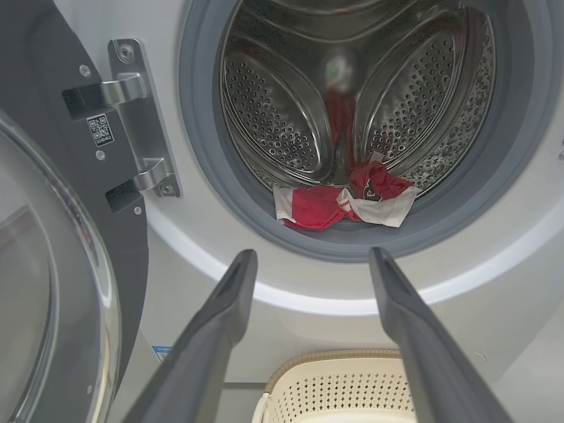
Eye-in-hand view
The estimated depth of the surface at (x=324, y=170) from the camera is 64.0 cm.
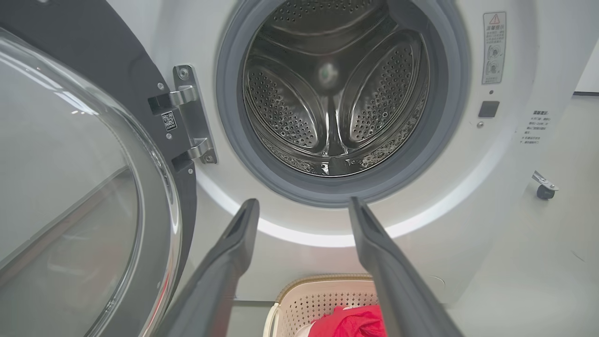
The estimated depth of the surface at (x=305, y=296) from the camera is 47.7 cm.
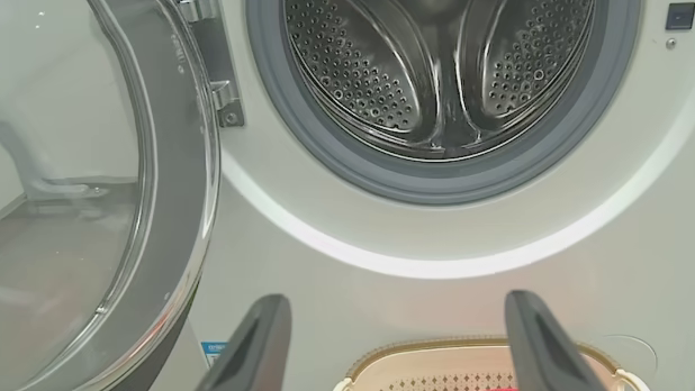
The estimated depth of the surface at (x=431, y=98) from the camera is 54.4 cm.
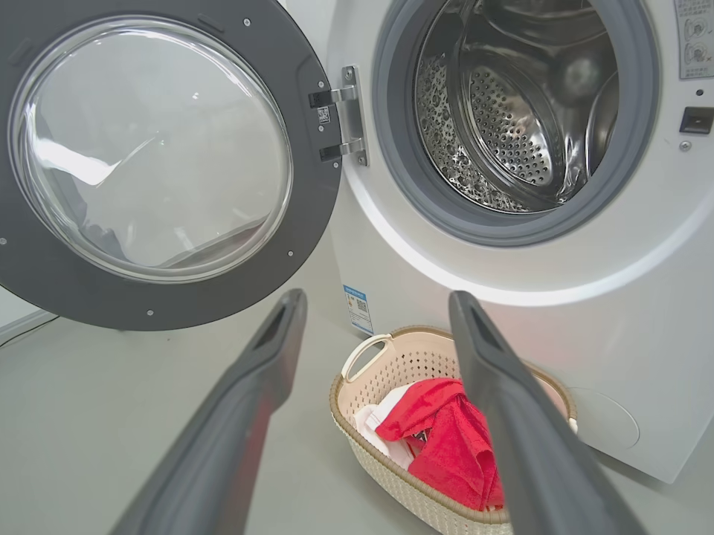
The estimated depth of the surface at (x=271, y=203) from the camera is 50.9 cm.
